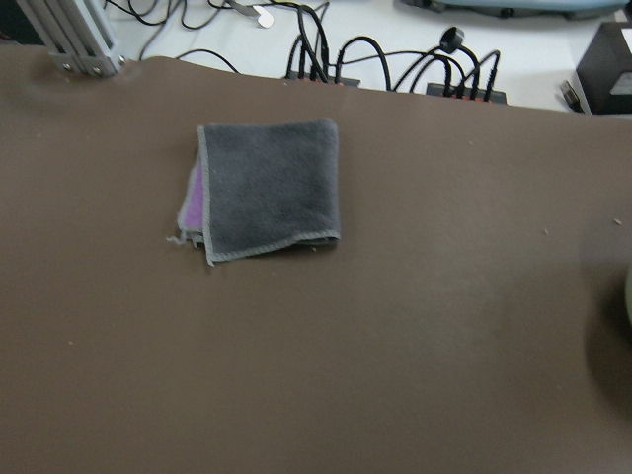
What's the z-distance of the folded grey cloth seen at [268, 188] from the camera? Reply in plain English. -> Measured from the camera, the folded grey cloth seen at [268, 188] is 378 millimetres away.
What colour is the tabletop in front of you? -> Brown
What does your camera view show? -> It shows a folded grey cloth lying on a mostly bare brown table, with black cables and some equipment beyond the far edge.
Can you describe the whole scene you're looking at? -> I'm looking down at a brown tabletop with a folded grey cloth on it, and a bit of purple shows at the cloth's left side. Beyond the table's far edge are black cables, a metal frame piece on the left and a dark box on the right. A pale, rounded object is just visible at the right edge of my view.
